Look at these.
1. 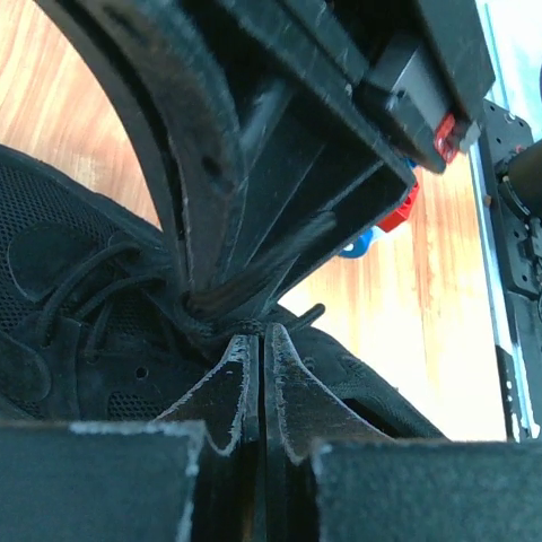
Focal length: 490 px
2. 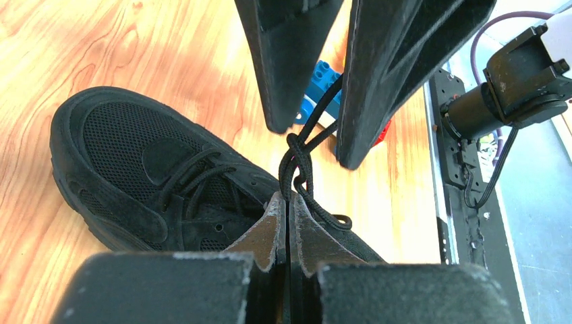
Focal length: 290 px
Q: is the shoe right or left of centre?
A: left
